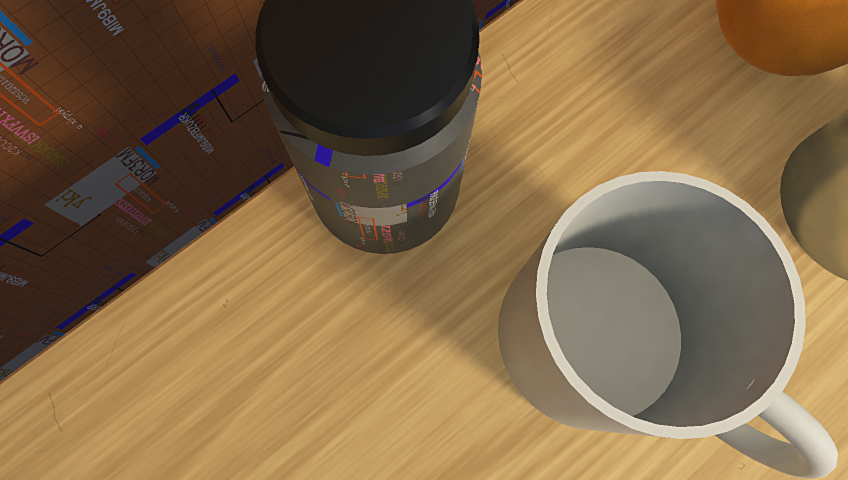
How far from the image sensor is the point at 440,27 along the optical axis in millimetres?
165

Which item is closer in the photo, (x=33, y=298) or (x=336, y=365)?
(x=336, y=365)

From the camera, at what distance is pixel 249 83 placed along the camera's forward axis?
0.499m

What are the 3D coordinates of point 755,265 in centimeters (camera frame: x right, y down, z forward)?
(10.1, 0.8, 19.9)

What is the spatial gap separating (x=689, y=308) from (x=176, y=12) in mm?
329

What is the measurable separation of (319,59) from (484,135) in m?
0.133

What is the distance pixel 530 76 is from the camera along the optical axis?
29.2 centimetres

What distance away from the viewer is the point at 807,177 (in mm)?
260

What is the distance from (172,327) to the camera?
0.260 m

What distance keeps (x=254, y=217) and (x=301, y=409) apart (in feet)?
0.267

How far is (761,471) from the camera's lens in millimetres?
250

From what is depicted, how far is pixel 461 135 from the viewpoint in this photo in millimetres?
183

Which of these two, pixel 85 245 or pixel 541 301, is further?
pixel 85 245

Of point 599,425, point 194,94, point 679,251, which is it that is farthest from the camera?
point 194,94

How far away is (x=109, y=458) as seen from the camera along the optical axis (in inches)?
9.73

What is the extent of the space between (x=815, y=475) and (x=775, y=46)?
0.530 ft

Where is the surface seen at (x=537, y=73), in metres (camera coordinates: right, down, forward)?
(0.051, -0.075, 0.292)

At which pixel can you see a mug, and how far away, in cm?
(665, 321), 26.0 cm
